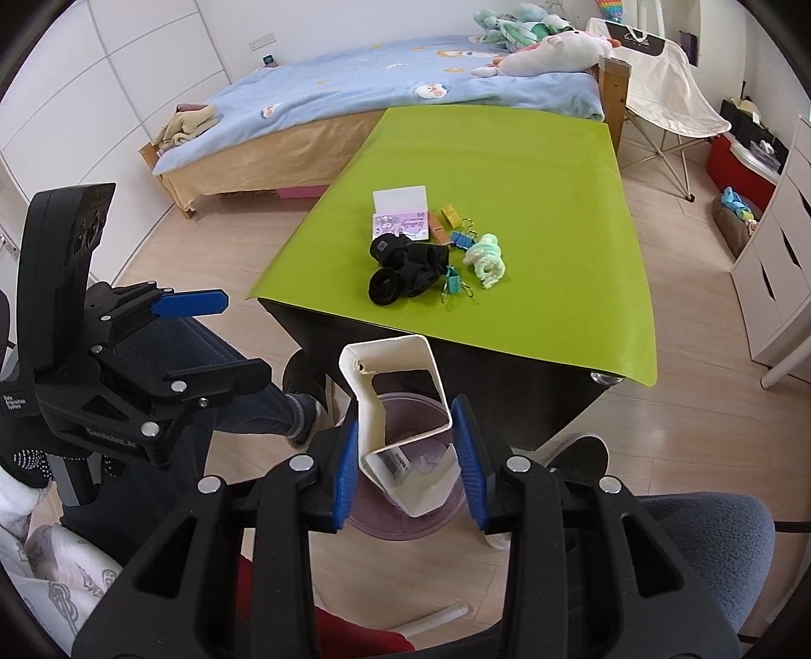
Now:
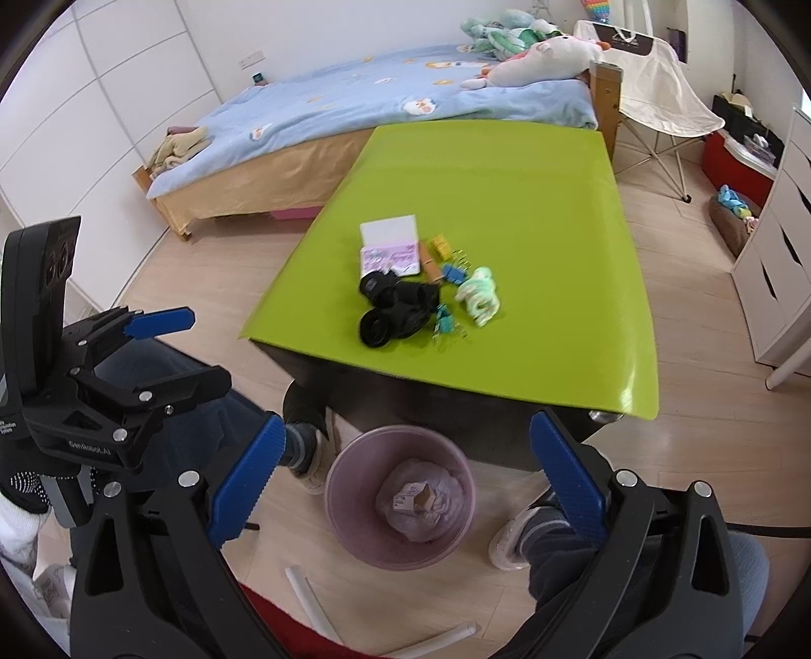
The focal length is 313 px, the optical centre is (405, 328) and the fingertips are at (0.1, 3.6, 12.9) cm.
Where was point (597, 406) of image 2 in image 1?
[598, 368]
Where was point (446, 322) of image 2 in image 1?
[454, 282]
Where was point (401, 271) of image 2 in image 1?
[411, 236]
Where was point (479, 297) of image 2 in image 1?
[486, 260]
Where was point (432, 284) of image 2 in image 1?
[441, 246]
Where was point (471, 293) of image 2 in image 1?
[479, 256]
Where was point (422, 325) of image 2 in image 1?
[431, 284]
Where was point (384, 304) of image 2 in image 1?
[394, 265]
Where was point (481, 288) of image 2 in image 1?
[489, 251]
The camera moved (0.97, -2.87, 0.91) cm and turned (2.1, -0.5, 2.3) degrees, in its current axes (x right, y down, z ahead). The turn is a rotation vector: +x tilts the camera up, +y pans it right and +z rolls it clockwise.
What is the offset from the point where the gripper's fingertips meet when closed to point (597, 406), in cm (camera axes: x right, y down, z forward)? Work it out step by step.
In image 1: (598, 368)
Lens distortion: too large to triangulate
Depth ≈ 21.6 cm
Right of the camera ≈ 15.8 cm
Down from the camera ≈ 6.4 cm
From the fingertips = (right, down, depth) - fingertips = (15.8, 6.4, 21.6) - (0.1, 3.6, 12.9) = (15.7, 2.8, 8.7) cm
Between the fingers? no
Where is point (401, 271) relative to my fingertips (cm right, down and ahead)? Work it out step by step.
In image 1: (411, 236)
Lens distortion: too large to triangulate
Depth ≈ 33.4 cm
Right of the camera = (x - centre x) × depth / focal length = (401 - 405) × 33.4 / 313 = -0.4 cm
Down from the camera = (y - centre y) × depth / focal length = (271 - 328) × 33.4 / 313 = -6.1 cm
From the fingertips = (right, down, depth) - fingertips = (-0.4, -6.1, 33.4) - (0.1, 3.6, 12.9) = (-0.5, -9.7, 20.5) cm
Between the fingers? no
